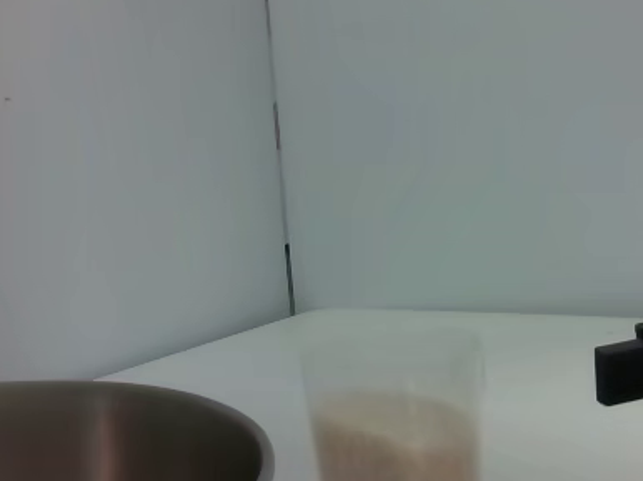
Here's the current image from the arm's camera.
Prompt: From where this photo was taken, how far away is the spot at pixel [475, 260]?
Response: Looks like 32.5 inches.

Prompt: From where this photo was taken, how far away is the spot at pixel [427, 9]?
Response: Looks like 32.3 inches.

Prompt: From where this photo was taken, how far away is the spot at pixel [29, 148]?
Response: Looks like 27.1 inches.

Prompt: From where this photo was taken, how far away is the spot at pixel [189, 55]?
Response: Looks like 32.3 inches.

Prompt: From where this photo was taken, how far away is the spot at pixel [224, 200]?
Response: Looks like 33.6 inches.

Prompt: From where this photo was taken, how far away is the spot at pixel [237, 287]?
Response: Looks like 34.2 inches.

